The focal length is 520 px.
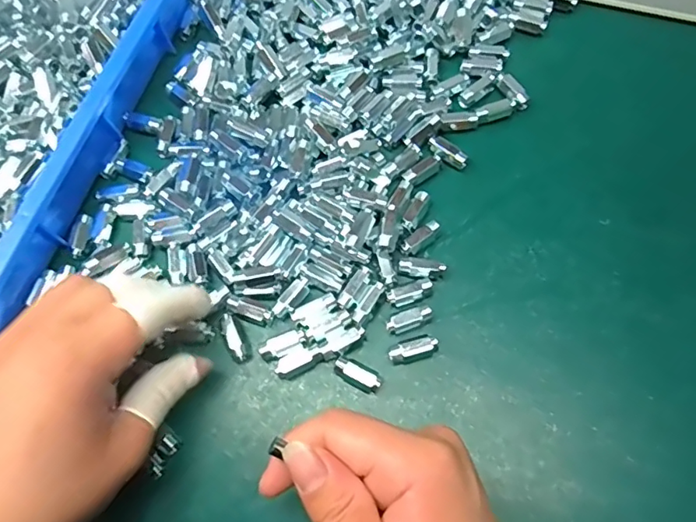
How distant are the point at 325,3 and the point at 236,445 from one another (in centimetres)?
31.2

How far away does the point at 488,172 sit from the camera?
0.342m

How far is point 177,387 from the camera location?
0.264m

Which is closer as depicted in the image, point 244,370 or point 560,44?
point 244,370

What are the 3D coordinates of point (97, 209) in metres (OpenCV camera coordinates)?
(-0.161, -0.033, 0.337)

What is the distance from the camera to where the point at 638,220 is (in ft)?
1.057

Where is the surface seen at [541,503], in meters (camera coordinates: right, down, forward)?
(0.100, 0.125, 0.271)

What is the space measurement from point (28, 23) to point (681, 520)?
1.674 feet

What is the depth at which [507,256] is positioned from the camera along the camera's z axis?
0.321m

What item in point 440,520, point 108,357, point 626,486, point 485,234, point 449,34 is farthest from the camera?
point 449,34

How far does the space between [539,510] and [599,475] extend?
3.8 centimetres

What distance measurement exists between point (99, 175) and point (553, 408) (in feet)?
1.035

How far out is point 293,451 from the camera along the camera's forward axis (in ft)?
0.698

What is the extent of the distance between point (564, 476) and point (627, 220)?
0.157 meters

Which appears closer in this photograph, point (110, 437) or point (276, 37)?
point (110, 437)

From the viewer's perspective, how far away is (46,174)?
304mm

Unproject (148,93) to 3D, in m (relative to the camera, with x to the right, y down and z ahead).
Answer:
(-0.143, -0.120, 0.375)

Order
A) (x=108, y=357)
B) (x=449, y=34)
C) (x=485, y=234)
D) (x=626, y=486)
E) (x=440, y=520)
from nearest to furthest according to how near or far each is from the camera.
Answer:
(x=440, y=520) < (x=108, y=357) < (x=626, y=486) < (x=485, y=234) < (x=449, y=34)

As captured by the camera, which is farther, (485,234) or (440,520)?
(485,234)

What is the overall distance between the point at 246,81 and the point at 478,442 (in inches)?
11.00

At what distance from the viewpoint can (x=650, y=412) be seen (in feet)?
0.937

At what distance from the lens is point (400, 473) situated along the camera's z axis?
0.676 feet

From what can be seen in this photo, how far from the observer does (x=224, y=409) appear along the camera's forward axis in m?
0.298
